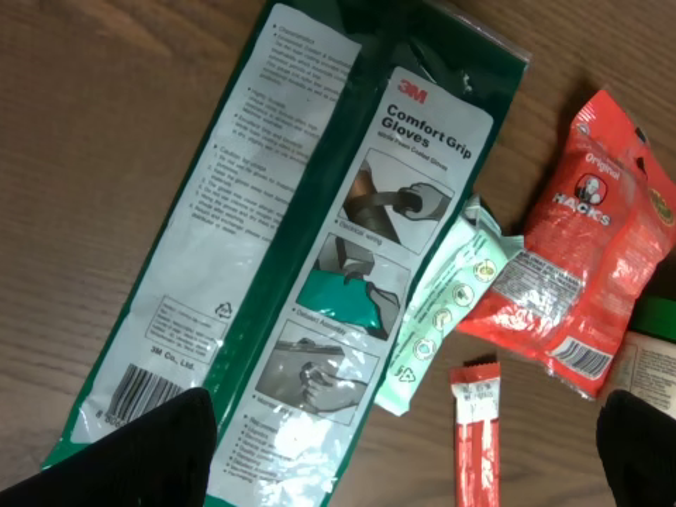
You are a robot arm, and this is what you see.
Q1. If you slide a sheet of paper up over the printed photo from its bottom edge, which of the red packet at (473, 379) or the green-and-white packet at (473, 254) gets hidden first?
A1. The red packet.

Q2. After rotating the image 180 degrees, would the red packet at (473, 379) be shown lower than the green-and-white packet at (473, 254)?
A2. No.

